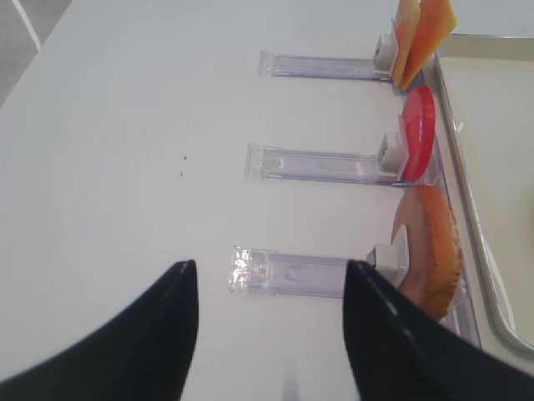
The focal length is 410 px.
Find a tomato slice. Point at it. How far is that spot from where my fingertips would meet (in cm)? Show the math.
Where the fingertips would meet: pixel (271, 276), depth ≈ 12.1 cm
Tomato slice: pixel (418, 117), depth ≈ 33.7 cm
Ahead = object depth - fingertip depth = 33.7 - 12.1 = 21.6 cm
Right of the fingertips ≈ 12.2 cm
Down from the fingertips ≈ -8.1 cm
Distance = √(ahead² + right² + down²) = √(21.6² + 12.2² + (-8.1)²) = 26.1 cm
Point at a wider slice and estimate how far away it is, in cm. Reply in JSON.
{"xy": [423, 210], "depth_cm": 26.3}
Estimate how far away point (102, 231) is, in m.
0.360
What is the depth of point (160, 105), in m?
0.453
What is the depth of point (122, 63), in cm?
49.7
